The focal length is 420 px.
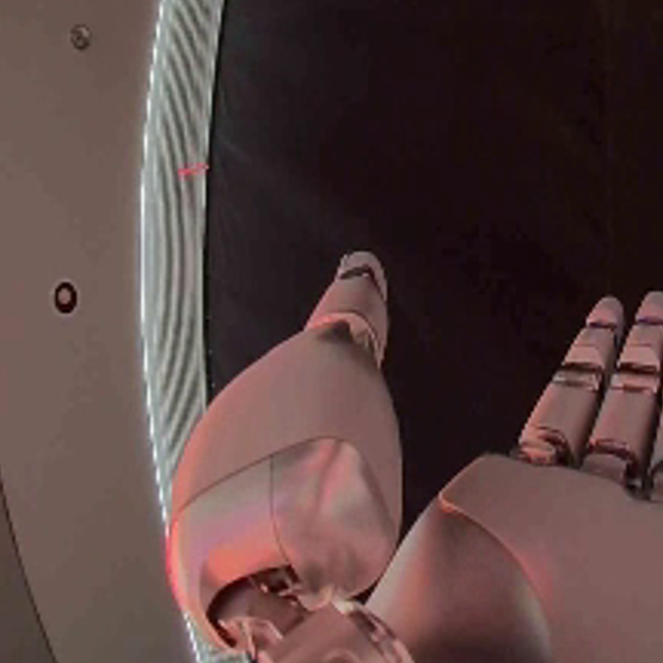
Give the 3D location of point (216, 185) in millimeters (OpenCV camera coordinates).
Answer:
(-404, -370, 1397)

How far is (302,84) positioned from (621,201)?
84.1cm

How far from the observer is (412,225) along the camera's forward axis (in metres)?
0.812

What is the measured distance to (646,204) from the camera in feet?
1.566

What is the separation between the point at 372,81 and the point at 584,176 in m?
0.514

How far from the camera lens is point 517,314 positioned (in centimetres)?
66.9

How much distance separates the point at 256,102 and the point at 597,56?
38.78 inches

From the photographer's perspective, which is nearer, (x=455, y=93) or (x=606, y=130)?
(x=606, y=130)

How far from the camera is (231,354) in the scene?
4.633 feet

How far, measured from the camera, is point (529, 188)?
0.620 m

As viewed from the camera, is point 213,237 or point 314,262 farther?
point 213,237

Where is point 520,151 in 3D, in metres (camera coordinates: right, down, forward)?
(0.312, -0.244, 0.623)

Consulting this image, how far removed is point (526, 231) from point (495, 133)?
0.511ft

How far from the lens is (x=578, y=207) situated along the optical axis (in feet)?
1.836

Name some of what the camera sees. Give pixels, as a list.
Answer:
- open palm [649,557]

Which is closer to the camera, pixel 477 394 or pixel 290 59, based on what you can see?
pixel 477 394

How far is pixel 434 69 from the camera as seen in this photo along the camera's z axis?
73.6 cm

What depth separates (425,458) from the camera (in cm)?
86.0
